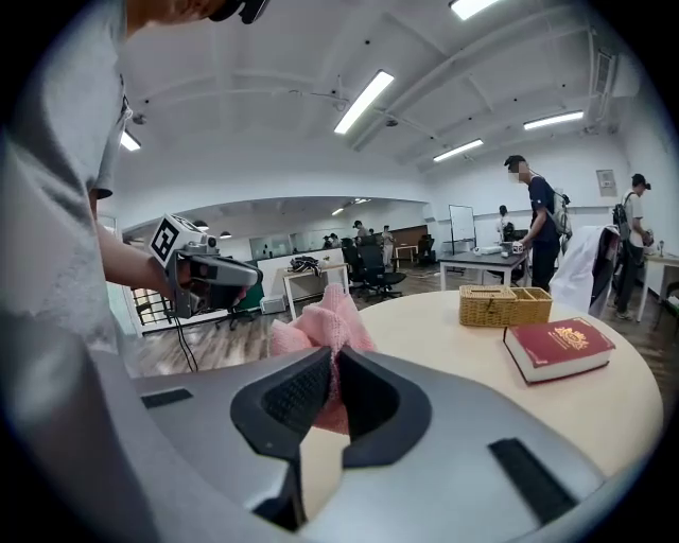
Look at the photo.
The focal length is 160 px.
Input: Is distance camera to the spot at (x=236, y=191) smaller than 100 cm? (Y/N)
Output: N
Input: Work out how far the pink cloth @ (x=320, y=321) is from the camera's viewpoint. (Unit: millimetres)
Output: 123
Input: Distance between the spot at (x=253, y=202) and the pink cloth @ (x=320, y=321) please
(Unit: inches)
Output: 139.8
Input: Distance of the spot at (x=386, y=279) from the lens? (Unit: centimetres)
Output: 244.0
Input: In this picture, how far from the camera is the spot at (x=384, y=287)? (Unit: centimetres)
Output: 270.8
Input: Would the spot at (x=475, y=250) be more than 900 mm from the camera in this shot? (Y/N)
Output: Y
